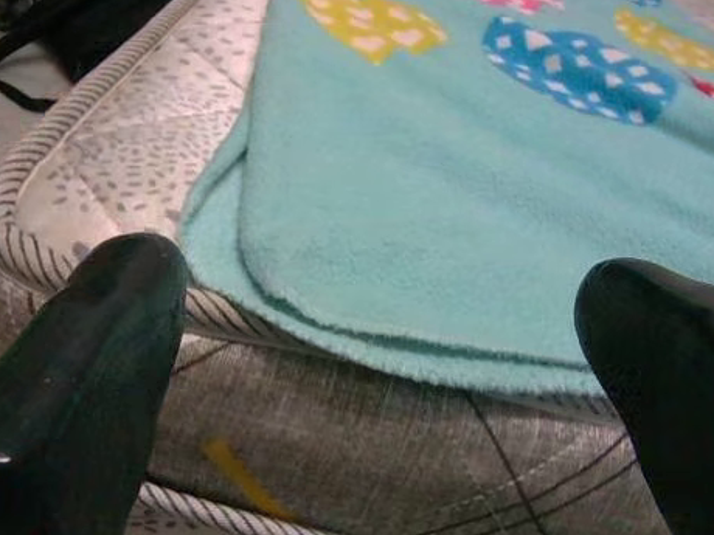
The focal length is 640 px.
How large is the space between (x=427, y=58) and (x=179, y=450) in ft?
0.959

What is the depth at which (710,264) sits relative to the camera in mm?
291

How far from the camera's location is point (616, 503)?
0.703ft

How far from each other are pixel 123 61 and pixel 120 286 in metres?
0.271

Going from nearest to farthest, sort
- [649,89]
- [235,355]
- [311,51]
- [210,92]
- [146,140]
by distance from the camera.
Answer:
[235,355], [146,140], [210,92], [311,51], [649,89]

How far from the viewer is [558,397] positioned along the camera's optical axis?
0.208 metres

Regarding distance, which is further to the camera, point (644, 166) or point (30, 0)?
point (30, 0)

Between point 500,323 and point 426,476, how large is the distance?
5.7 centimetres

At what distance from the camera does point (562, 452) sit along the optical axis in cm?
20.9

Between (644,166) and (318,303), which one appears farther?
(644,166)

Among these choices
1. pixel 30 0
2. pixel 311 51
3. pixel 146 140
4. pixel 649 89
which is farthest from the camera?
pixel 30 0

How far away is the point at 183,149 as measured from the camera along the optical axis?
0.257 metres

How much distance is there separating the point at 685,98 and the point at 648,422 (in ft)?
1.353

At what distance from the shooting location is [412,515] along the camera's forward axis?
0.213 m

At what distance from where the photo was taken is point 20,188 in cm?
22.1

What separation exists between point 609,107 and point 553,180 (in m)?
0.142

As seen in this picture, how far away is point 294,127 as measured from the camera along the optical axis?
11.13 inches

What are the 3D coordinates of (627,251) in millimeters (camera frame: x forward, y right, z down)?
(280, 121, -7)

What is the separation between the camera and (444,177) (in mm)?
288

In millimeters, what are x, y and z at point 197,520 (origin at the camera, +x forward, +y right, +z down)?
(215, -54, 85)

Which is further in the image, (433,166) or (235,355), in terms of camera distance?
(433,166)

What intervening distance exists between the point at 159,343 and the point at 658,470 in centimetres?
6.9

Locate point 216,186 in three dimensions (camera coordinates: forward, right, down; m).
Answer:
(0.238, -0.054, -0.031)
